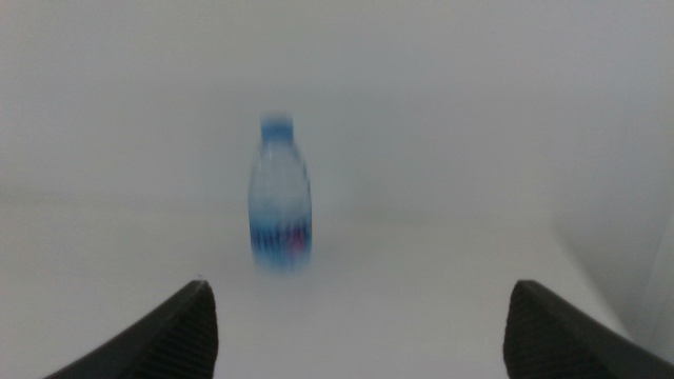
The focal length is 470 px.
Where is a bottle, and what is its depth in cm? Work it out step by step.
Location: (279, 193)
Opposite edges: (249, 192), (310, 192)
Size in pixels = 310 - 249 = 61 px
Actual size ≈ 6.4 cm
Depth = focal length × actual size / size in pixels = 470 × 6.4 / 61 = 49.3 cm
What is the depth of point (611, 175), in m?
0.591
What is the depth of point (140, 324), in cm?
9.3
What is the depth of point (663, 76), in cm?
53.9
